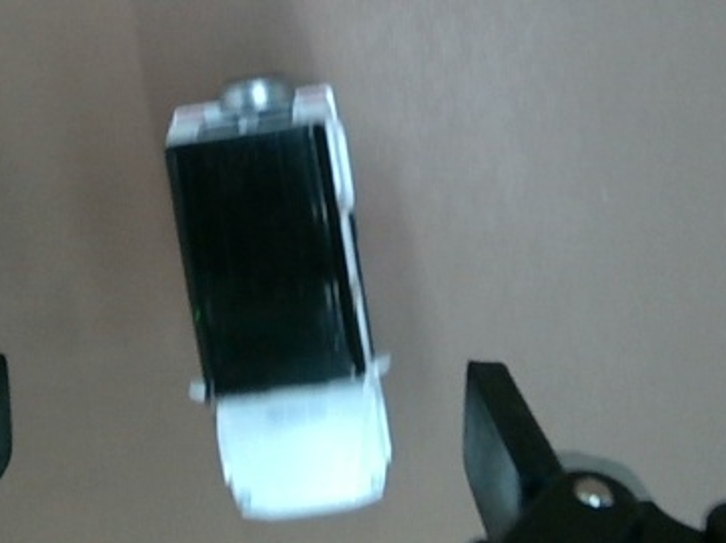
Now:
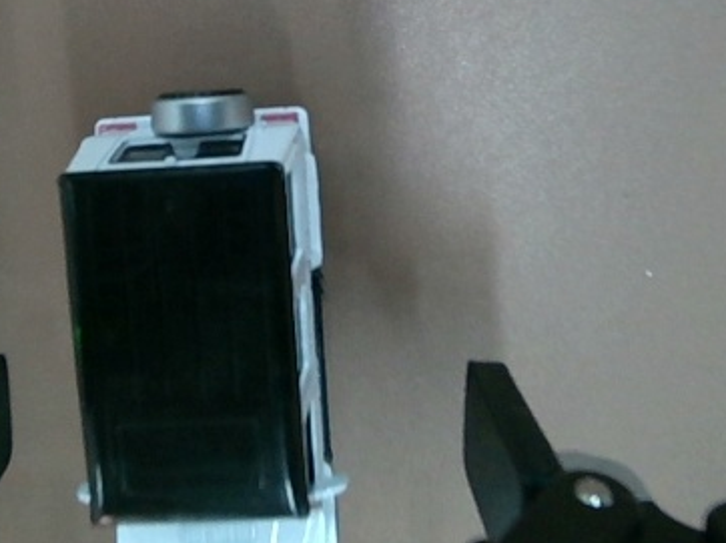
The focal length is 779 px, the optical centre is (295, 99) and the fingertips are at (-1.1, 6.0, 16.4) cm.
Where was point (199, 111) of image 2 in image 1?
[255, 91]
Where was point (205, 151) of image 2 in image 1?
[264, 121]
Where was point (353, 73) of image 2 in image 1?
[364, 64]
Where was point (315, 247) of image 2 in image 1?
[349, 193]
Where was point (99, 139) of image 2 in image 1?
[182, 120]
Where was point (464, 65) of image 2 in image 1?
[447, 49]
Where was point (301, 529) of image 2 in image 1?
[362, 398]
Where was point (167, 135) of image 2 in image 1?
[233, 112]
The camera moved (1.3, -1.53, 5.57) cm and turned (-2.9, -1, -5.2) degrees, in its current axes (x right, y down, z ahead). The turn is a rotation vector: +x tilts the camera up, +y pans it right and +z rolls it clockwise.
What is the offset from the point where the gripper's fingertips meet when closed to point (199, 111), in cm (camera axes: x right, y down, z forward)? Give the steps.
Same point in image 1: (255, 91)
Lens distortion: small
Without the rotation = (255, 91) rotated by (2.9, 1, 5.2) degrees = (271, 49)
Shift in x = 271 - 199 = 72 px
Pixels from centre = 271 - 295 = -24 px
Depth = (focal length · move right - pixels from centre · move ahead) / shift = (779 · 1.3 - (-24) · 5.57) / 72 = (1012.7 - (-133.68)) / 72 = 1146.38 / 72 = 15.9 cm
Right of the camera = (x - centre x) · depth / focal length = (199 - 295) · 15.9 / 779 = -2.0 cm
Down from the camera = (y - centre y) · depth / focal length = (111 - 99) · 15.9 / 779 = 0.2 cm
From the fingertips = (right, down, depth) - fingertips = (-2.0, 0.2, 15.9) - (-1.1, 6.0, 16.4) = (-0.9, -5.8, -0.5) cm
Between the fingers? no
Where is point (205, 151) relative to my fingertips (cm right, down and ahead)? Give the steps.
Same point in image 1: (264, 121)
Lens distortion: small
Without the rotation = (264, 121) rotated by (2.9, 1, 5.2) degrees = (278, 79)
Shift in x = 278 - 205 = 73 px
Pixels from centre = 278 - 295 = -17 px
Depth = (focal length · move right - pixels from centre · move ahead) / shift = (779 · 1.3 - (-17) · 5.57) / 73 = (1012.7 - (-94.69)) / 73 = 1107.39 / 73 = 15.2 cm
Right of the camera = (x - centre x) · depth / focal length = (205 - 295) · 15.2 / 779 = -1.8 cm
Down from the camera = (y - centre y) · depth / focal length = (151 - 99) · 15.2 / 779 = 1.0 cm
From the fingertips = (right, down, depth) - fingertips = (-1.8, 1.0, 15.2) - (-1.1, 6.0, 16.4) = (-0.7, -5.0, -1.2) cm
Between the fingers? no
